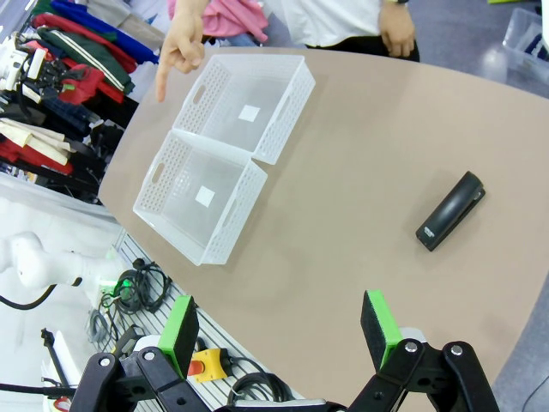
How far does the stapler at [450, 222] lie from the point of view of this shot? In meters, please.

0.358 m

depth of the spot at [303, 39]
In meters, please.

0.682 m

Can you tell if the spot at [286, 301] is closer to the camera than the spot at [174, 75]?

Yes

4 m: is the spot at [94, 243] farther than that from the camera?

No

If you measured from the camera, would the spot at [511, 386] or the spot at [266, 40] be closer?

The spot at [511, 386]

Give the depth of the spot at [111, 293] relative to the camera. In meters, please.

0.919 m

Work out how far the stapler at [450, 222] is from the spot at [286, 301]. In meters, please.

0.284 m

